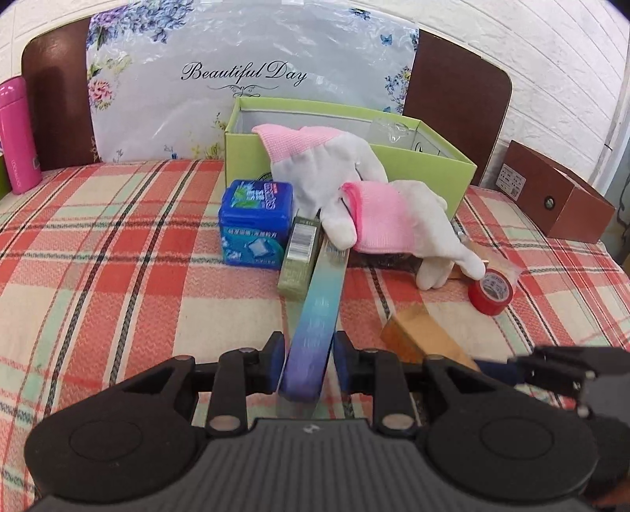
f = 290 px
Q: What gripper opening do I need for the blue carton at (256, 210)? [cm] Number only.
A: 5.3
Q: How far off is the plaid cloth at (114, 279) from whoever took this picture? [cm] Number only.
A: 20.7
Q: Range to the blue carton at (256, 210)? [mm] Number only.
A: 207
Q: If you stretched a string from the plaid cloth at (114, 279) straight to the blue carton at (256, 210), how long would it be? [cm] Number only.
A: 13.6
